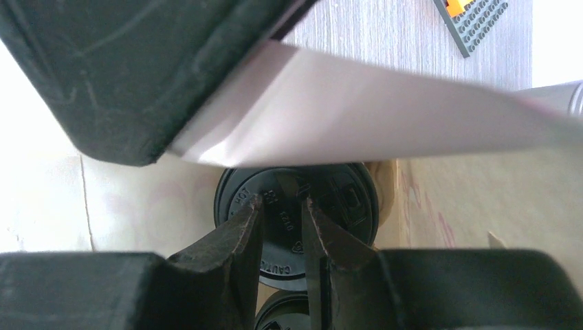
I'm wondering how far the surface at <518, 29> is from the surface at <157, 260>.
The distance is about 650 mm.
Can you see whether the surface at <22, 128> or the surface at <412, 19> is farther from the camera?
The more distant is the surface at <412, 19>.
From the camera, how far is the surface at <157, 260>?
Roughly 39 mm.
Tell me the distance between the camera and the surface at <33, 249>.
Estimated at 219 mm.
